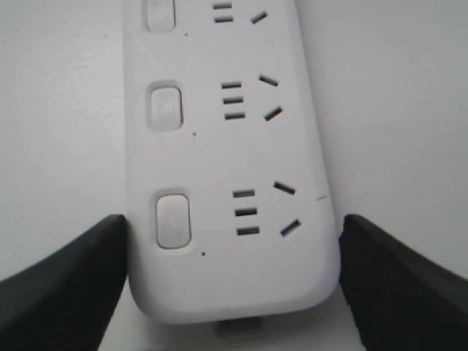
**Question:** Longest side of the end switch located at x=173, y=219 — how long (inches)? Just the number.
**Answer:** 0.7

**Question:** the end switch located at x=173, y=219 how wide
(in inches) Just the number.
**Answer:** 0.4

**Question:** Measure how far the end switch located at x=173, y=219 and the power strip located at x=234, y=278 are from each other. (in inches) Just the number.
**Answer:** 1.0

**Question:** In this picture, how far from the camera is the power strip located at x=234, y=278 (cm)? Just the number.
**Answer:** 11.0

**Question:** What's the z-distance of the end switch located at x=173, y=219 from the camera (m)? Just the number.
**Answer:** 0.114

